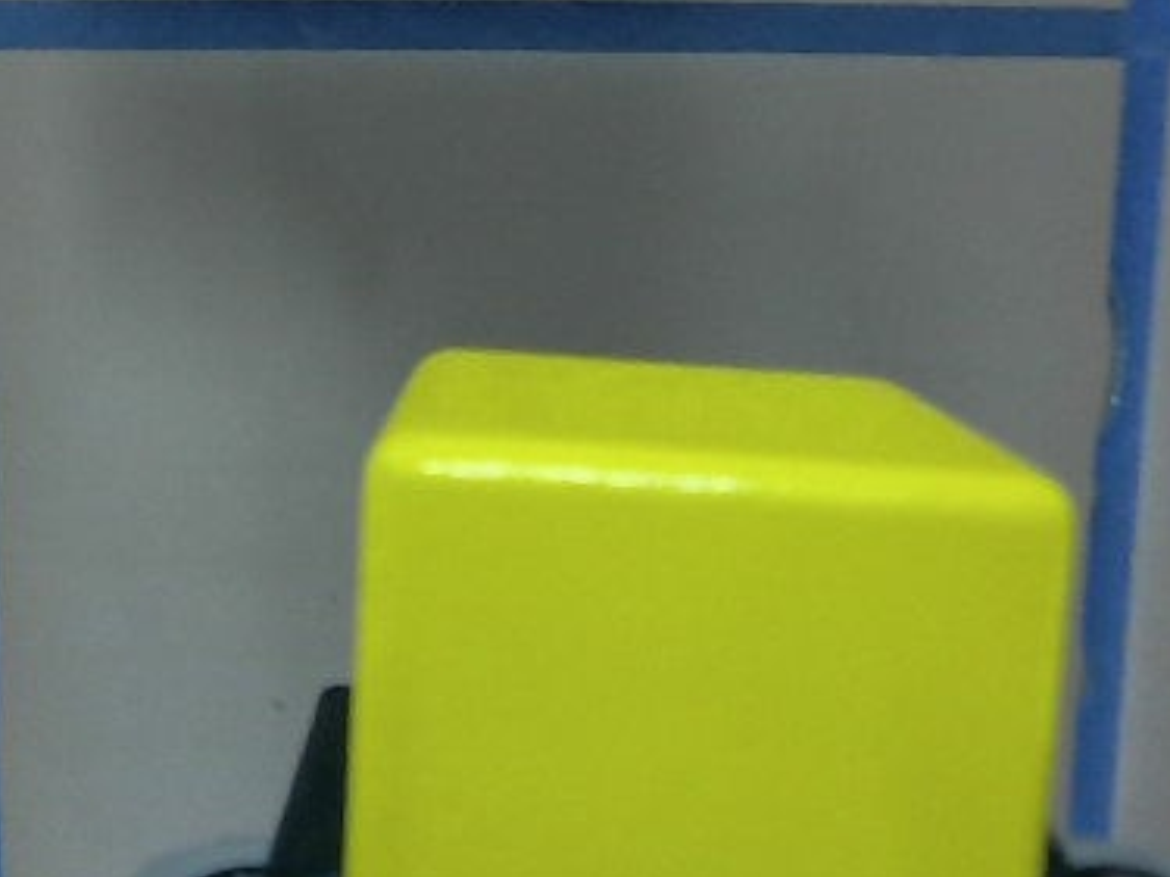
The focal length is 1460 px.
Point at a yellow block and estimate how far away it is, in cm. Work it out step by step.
Pixel: (712, 647)
Opposite edges: (356, 693), (1051, 732)
Apparent size = √((1051 − 356)² + (732 − 693)²) = 696 px
True size ≈ 5.6 cm
Distance from the camera = focal length × true size ÷ apparent size = 1460 × 5.6 ÷ 696 = 11.7 cm
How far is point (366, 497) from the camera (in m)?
0.12
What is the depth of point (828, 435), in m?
0.13
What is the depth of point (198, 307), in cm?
29.8
